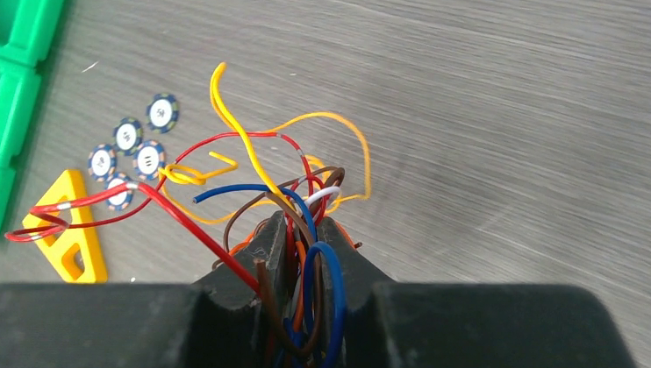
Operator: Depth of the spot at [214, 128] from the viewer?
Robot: about 0.347 m
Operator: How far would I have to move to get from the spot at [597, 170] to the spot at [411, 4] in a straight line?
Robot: about 0.170 m
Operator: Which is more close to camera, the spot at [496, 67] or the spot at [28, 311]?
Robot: the spot at [28, 311]
